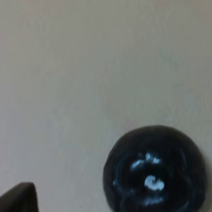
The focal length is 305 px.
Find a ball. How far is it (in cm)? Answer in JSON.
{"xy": [155, 179], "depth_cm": 15.2}
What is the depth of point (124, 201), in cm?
15.5
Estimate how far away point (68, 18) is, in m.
0.20
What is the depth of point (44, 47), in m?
0.21
